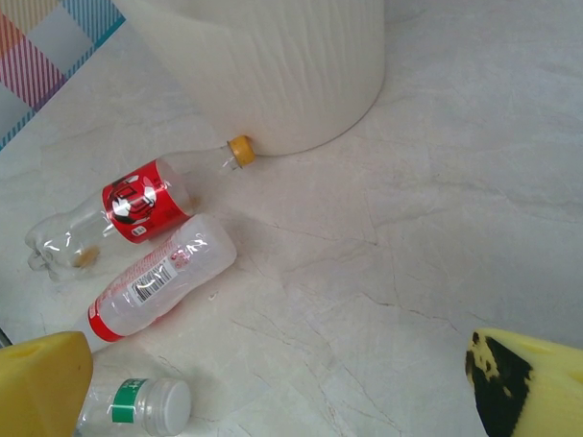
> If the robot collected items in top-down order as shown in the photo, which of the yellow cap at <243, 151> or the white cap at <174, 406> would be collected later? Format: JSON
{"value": "the white cap"}
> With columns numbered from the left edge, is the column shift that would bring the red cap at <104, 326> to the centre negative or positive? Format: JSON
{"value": "positive"}
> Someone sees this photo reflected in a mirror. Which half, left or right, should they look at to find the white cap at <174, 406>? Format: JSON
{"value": "right"}
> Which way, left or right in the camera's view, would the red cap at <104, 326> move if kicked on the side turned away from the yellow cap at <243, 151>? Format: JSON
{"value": "right"}
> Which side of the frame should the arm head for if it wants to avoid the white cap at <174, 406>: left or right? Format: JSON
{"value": "right"}
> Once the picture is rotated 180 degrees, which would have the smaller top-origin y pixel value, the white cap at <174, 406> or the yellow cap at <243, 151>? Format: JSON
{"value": "the white cap"}
